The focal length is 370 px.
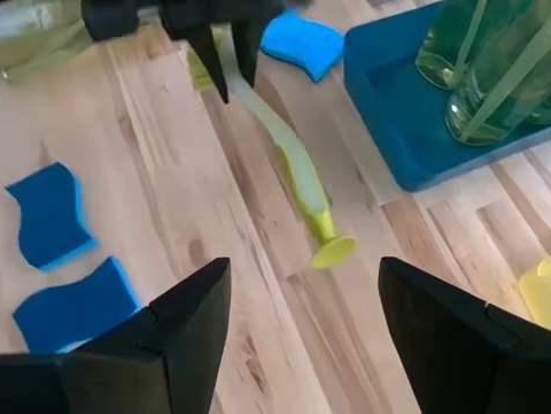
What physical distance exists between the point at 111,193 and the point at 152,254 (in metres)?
0.09

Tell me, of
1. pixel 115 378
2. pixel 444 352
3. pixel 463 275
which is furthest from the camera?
pixel 463 275

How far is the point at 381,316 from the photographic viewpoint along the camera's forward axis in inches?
14.25

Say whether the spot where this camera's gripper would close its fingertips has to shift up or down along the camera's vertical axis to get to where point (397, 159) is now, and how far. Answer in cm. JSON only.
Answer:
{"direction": "up", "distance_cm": 6.7}

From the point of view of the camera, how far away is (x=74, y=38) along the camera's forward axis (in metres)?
0.46

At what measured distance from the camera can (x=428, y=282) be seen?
86 mm

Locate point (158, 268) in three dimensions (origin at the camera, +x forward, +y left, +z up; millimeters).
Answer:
(383, 120, -63)

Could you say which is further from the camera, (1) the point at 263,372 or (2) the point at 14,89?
(2) the point at 14,89

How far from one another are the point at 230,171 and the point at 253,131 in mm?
57

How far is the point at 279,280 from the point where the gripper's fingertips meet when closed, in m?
0.27

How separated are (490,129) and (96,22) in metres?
0.38

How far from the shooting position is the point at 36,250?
37.7 centimetres

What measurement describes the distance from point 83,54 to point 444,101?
45.9cm

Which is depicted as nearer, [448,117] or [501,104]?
[501,104]

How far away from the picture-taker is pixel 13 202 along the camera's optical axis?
0.41 metres

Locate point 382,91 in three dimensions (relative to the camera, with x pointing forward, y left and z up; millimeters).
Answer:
(449, -130, 139)

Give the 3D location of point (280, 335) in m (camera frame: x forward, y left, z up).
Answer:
(0.358, -0.005, -0.123)

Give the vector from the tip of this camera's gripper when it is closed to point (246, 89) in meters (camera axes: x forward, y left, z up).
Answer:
(0.205, 0.035, 0.118)

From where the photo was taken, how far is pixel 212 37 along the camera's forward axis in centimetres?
27.1

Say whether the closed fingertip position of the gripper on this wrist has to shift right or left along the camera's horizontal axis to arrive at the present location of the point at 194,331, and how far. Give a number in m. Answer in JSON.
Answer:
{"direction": "left", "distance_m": 0.026}

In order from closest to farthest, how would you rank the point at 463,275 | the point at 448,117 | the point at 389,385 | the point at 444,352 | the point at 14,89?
1. the point at 444,352
2. the point at 389,385
3. the point at 463,275
4. the point at 448,117
5. the point at 14,89

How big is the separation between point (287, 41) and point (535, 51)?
262 millimetres

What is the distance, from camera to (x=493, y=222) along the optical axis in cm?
39.0

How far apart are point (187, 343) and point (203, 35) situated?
25.1 cm

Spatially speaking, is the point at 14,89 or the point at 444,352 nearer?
the point at 444,352

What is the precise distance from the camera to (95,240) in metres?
0.39

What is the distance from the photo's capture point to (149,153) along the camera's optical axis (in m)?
0.43
